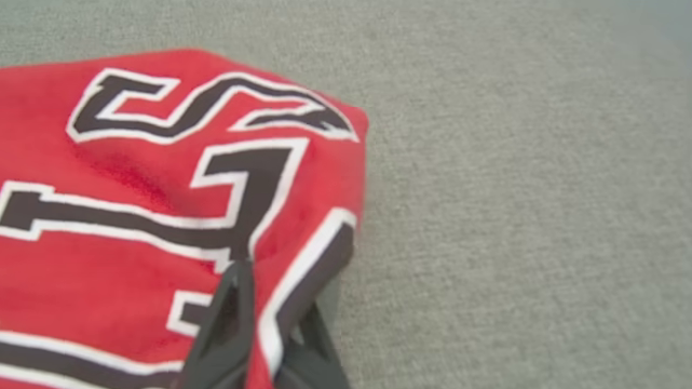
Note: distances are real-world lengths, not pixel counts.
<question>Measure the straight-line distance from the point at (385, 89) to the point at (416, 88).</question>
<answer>1.2 cm or so.</answer>
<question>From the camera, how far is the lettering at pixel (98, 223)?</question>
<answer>12.3 cm or so.</answer>
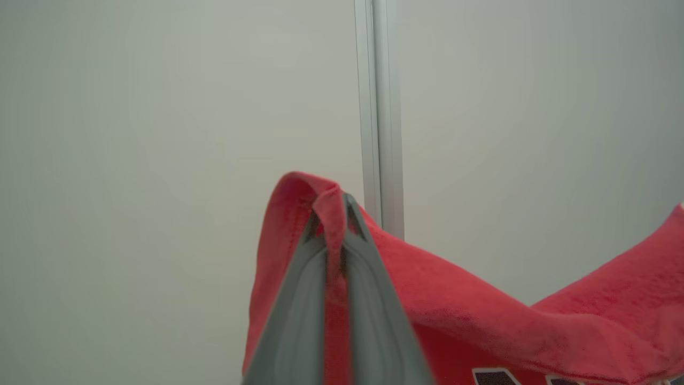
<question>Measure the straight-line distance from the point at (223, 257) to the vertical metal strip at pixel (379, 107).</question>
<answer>31.5 cm or so.</answer>
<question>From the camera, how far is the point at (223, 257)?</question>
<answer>34.5 cm or so.</answer>
